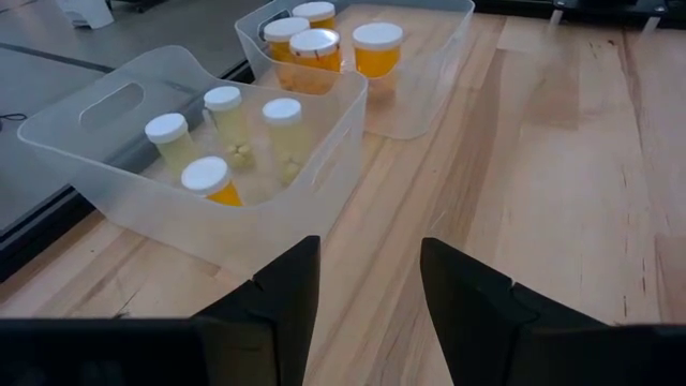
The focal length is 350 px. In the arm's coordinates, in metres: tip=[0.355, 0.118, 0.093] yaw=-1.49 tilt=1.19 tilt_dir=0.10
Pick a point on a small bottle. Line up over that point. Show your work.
Small bottle: pixel (167, 134)
Where the gripper would land: (378, 381)
Error right in the image ≈ -0.128 m
Error up in the image ≈ 0.128 m
Image right, in the arm's axes = (cos(yaw), sin(yaw)) = (cos(-1.49), sin(-1.49)) = (0.081, -0.997)
Image up, in the arm's axes = (-sin(yaw), cos(yaw)) = (0.997, 0.081)
Move = error right · image right + error up · image up = -0.128 · (0.081, -0.997) + 0.128 · (0.997, 0.081) = (0.117, 0.138) m
Goal = tip + move = (0.355, 0.118) + (0.117, 0.138) = (0.472, 0.256) m
Distance to move = √(0.117² + 0.138²) = 0.181 m
Lined up before the move (within 0.02 m)? 0.181 ≥ 0.02, so no
